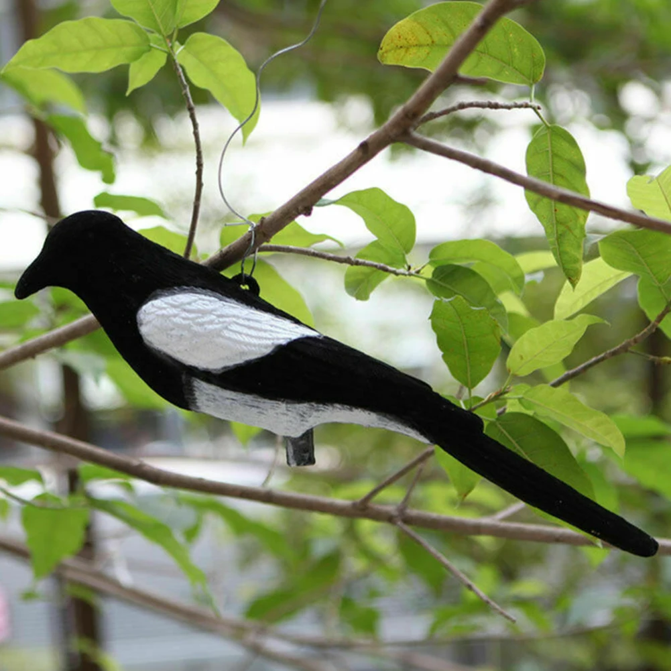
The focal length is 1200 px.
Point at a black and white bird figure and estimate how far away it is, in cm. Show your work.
Pixel: (273, 361)
Edges: (43, 253), (653, 544)
Span in pixels = sqrt((653 - 43)^2 + (544 - 253)^2) = 676 px
Actual span: about 33.5 cm
Distance from the camera = focal length * actual span / span in pixels = 1200 * 33.5 / 676 = 59.5 cm
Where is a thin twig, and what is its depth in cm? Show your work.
Pixel: (198, 155)
Edges: (174, 54), (190, 253)
Span in pixels = sqrt((190 - 174)^2 + (253 - 54)^2) = 200 px
Actual span: about 10.9 cm
Distance from the camera = focal length * actual span / span in pixels = 1200 * 10.9 / 200 = 65.4 cm
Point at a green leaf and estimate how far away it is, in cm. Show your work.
Pixel: (553, 214)
Edges: (549, 127), (573, 285)
Span in pixels = sqrt((573 - 549)^2 + (285 - 127)^2) = 160 px
Actual span: about 8.2 cm
Distance from the camera = focal length * actual span / span in pixels = 1200 * 8.2 / 160 = 61.5 cm
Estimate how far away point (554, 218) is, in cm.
61.0
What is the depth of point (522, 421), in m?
0.622
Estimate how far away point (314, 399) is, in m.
0.582
